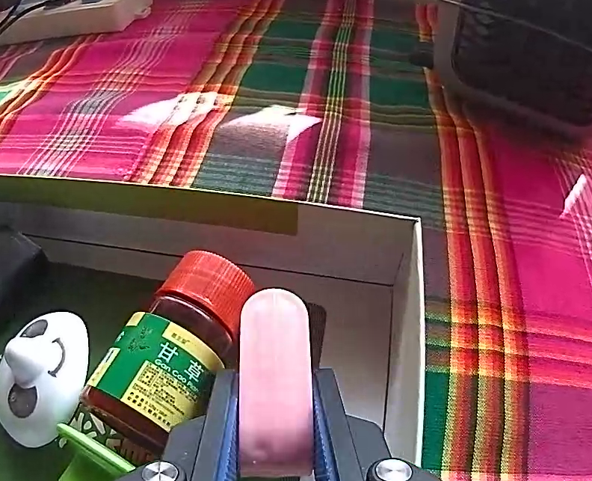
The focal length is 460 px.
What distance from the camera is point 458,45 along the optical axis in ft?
0.753

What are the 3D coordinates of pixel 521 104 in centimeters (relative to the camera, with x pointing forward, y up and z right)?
(23.3, 7.9, 12.9)

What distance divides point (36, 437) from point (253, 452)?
0.214 feet

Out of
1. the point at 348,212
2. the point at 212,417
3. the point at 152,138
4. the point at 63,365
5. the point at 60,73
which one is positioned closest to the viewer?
the point at 212,417

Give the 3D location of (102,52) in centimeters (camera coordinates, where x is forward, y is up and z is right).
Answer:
(29.7, 14.0, -13.9)

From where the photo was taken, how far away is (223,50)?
0.969 ft

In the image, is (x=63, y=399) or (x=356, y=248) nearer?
(x=63, y=399)

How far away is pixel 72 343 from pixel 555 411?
0.528ft

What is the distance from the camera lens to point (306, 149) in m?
0.218

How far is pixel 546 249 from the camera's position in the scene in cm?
18.4

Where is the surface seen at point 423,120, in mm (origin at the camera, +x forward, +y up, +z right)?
(241, 66, 70)

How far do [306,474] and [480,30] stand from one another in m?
0.228

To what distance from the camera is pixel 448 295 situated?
167 mm

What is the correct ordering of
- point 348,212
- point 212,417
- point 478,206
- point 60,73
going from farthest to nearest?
point 60,73 > point 478,206 > point 348,212 > point 212,417

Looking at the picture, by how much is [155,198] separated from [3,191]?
0.070 metres

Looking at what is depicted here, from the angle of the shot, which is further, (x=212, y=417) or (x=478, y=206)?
(x=478, y=206)

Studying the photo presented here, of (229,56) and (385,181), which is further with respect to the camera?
(229,56)

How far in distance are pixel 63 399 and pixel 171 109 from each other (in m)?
0.176

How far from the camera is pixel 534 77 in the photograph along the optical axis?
0.719 feet

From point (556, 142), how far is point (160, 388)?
25.3 centimetres

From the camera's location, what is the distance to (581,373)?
14.4 centimetres

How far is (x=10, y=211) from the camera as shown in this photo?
0.529ft

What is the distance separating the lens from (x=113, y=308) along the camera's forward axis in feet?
0.507
